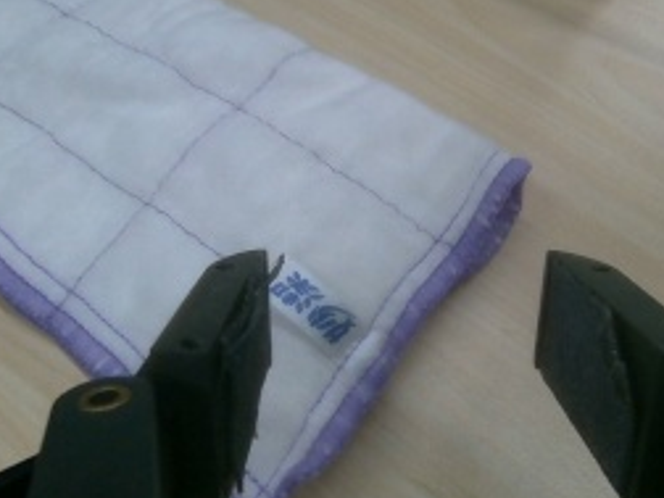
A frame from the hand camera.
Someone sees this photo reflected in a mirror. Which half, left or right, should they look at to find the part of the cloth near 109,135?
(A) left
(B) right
B
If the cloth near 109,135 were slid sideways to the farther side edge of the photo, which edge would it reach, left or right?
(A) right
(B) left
A
